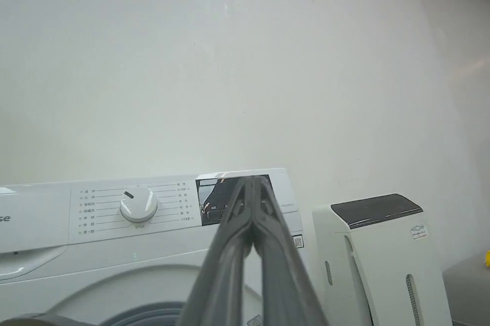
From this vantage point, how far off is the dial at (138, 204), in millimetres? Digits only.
404

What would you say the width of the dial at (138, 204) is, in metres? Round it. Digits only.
0.06

